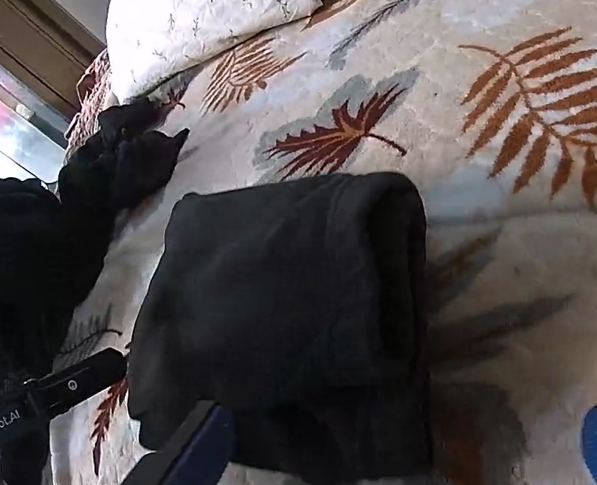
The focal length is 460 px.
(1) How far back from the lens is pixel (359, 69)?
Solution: 14 inches.
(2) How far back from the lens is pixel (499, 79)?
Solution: 10 inches.
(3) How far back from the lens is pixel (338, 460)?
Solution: 6 inches.
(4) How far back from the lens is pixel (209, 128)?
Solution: 19 inches.
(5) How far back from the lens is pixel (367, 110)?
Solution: 12 inches.
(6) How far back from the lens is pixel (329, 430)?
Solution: 6 inches.
